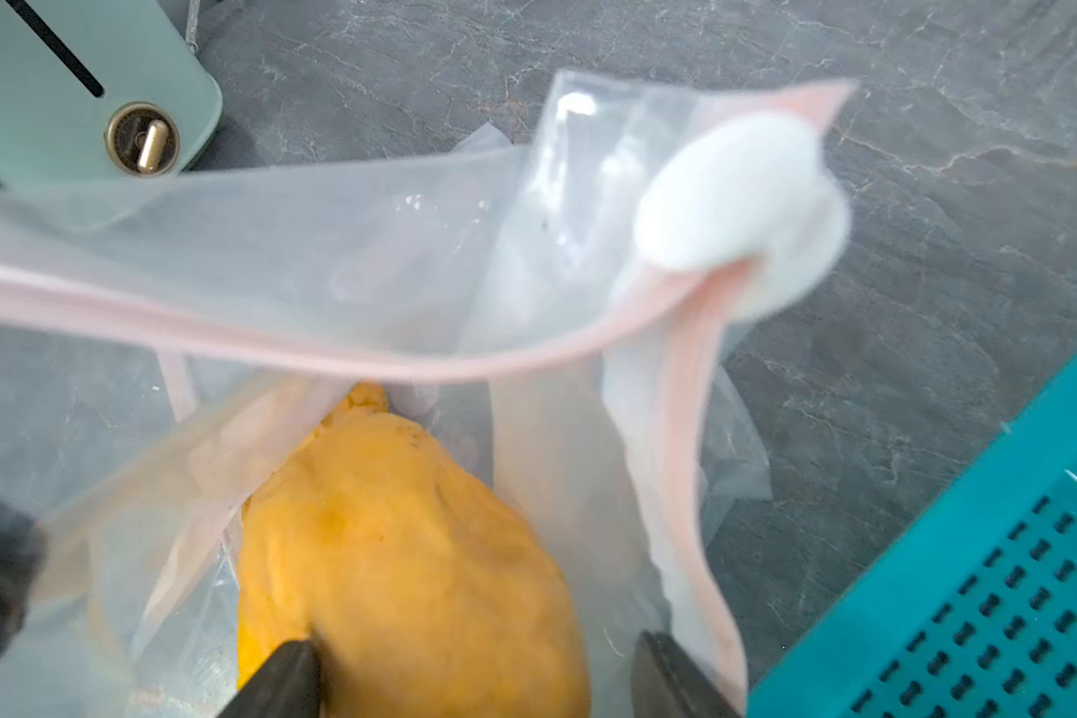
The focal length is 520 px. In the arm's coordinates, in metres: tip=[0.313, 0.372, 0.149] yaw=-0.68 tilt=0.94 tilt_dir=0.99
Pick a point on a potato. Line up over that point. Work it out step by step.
Potato: at (414, 546)
Spot straight below the gripper: (479, 661)
Offset right in the image ~ -0.010 m
Offset up in the image ~ 0.017 m
Image right, in the arm's axes = (cos(yaw), sin(yaw)) = (cos(-0.68), sin(-0.68)) = (0.778, -0.629)
Image up, in the arm's axes = (-sin(yaw), cos(yaw)) = (0.629, 0.778)
Move = offset right * image right + offset up * image up = -0.010 * (0.778, -0.629) + 0.017 * (0.629, 0.778) = (0.003, 0.020) m
Goal = tip + move = (0.313, 0.372) + (0.003, 0.020) = (0.316, 0.392) m
Length of the move = sqrt(0.003**2 + 0.020**2) = 0.02022 m
Lined up before the move (within 0.02 m)? 0.02022 >= 0.02, so no
